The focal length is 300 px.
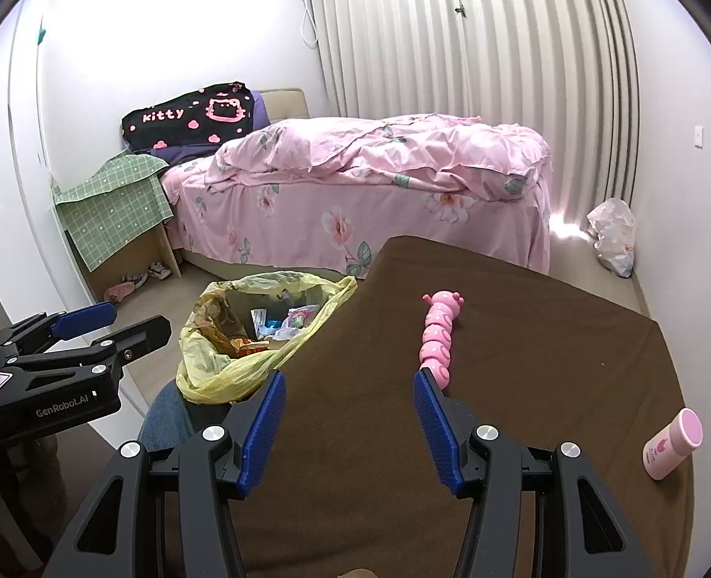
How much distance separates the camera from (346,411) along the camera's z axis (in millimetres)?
249

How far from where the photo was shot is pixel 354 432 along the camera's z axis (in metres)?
0.231

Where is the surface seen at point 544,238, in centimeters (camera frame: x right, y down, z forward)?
(40.8, -11.2, 54.1)

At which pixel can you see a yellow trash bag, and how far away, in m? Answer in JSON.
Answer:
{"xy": [234, 363], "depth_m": 0.301}

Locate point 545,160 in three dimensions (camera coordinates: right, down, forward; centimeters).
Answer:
(67.3, -46.2, 82.2)

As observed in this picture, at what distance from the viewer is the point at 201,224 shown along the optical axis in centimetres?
128.1

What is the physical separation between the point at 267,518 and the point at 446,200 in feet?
1.943

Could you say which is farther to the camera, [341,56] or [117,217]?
[341,56]

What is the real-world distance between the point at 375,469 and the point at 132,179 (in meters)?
1.675

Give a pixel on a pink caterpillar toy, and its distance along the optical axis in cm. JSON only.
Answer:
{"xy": [438, 334], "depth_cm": 29.1}

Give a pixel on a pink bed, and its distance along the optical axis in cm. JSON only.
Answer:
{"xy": [357, 205], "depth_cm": 70.7}

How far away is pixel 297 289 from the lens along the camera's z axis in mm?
486

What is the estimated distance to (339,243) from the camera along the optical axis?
2.627 feet

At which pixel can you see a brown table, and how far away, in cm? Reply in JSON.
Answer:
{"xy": [516, 363], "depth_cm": 28.9}

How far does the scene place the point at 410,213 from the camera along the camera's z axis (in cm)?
63.2

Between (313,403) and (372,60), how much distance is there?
2.751 m

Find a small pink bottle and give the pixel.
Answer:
(672, 443)

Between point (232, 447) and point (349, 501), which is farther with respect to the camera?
point (349, 501)

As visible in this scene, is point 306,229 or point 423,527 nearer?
point 423,527

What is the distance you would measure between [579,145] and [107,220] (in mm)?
2963

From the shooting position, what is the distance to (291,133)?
70.7 cm

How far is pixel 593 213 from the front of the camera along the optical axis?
134.4cm
